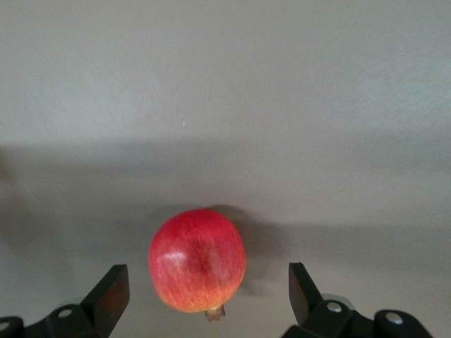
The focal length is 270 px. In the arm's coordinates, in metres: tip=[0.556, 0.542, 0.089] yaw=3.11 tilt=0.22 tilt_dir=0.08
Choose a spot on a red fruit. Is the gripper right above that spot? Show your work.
Red fruit: pixel (197, 259)
Where the gripper would land: (219, 249)
Gap right in the picture ≈ -0.014 m
Gap up in the picture ≈ -0.005 m
Picture right, in the arm's axes = (cos(yaw), sin(yaw)) = (cos(3.11), sin(3.11)) = (-1.000, 0.032)
Picture up, in the arm's axes = (-sin(yaw), cos(yaw)) = (-0.032, -1.000)
Move = gap right * picture right + gap up * picture up = -0.014 * (-1.000, 0.032) + (-0.005) * (-0.032, -1.000) = (0.014, 0.005) m
Goal = tip + move = (0.556, 0.542) + (0.014, 0.005) = (0.570, 0.547) m
Distance to move = sqrt(0.014^2 + 0.005^2) = 0.015 m
Lined up (within 0.02 m)? 0.015 < 0.02, so yes
